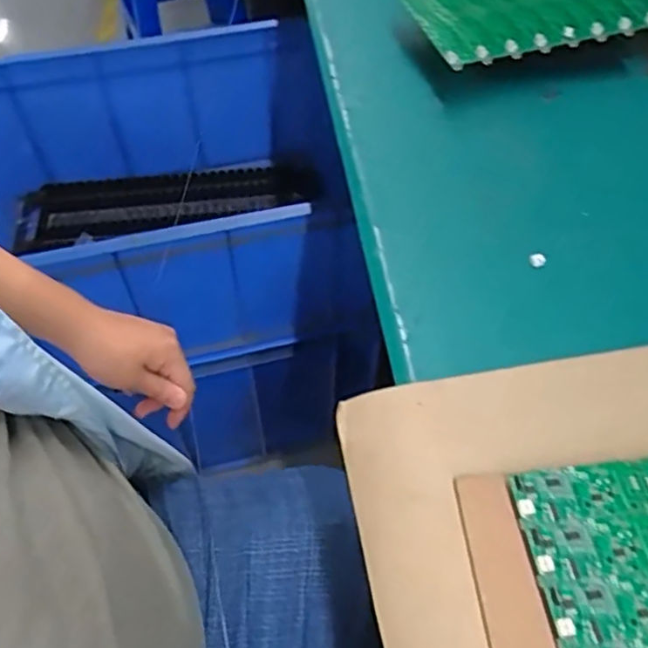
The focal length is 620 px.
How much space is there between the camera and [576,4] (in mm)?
559

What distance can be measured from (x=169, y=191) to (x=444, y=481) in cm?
83.0

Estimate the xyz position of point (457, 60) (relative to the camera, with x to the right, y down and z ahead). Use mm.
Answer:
(111, -220, 519)

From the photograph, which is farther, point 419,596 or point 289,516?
point 289,516

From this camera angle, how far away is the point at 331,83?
585 mm

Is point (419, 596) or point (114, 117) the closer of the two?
point (419, 596)

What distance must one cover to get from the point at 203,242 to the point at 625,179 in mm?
419

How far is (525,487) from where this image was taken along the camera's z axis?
32.2 cm

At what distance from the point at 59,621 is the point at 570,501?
24.9cm

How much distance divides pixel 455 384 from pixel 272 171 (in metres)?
0.74

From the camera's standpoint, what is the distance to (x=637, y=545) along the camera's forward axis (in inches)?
11.97

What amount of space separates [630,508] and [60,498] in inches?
11.22

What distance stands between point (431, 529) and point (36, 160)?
2.971 feet

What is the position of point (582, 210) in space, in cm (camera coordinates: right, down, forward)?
(20.8, -9.1, 50.0)

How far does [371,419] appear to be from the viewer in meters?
0.36

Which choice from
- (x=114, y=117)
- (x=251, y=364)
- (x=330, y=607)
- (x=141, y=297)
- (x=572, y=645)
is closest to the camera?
(x=572, y=645)

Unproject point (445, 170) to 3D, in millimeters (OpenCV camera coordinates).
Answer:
(106, -134, 544)

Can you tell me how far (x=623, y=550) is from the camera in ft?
0.99

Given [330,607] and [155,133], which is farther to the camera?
[155,133]

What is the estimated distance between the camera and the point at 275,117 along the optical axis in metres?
1.02

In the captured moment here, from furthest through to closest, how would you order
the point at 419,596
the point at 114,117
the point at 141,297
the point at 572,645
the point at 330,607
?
the point at 114,117 → the point at 141,297 → the point at 330,607 → the point at 419,596 → the point at 572,645

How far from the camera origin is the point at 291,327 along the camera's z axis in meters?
0.86

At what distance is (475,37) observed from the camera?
21.27 inches
